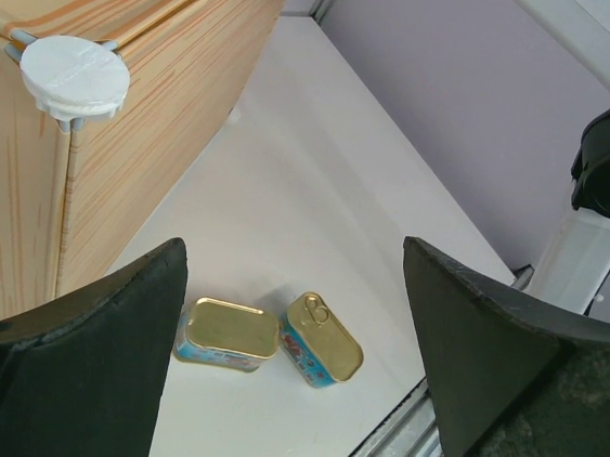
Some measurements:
Sanity check: how long is the can @ (326,354) really?
1. 5.2 centimeters 2. 9.8 centimeters 3. 18.5 centimeters

2

teleop here, will the can @ (326,354) fit between the pads at 3 centimeters open?
1. No 2. Yes

1

For this image, determine the depth of the can @ (326,354).
1. 45.5 centimeters 2. 11.3 centimeters 3. 22.7 centimeters

1

